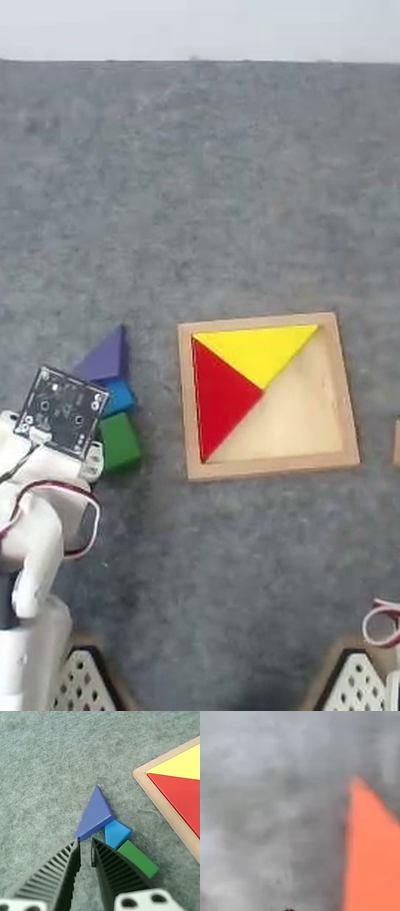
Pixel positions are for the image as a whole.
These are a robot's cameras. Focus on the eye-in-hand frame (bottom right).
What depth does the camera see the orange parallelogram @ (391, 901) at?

Approximately 13.2 cm.

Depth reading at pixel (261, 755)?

Approximately 12.8 cm.

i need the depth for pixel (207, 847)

Approximately 13.3 cm.

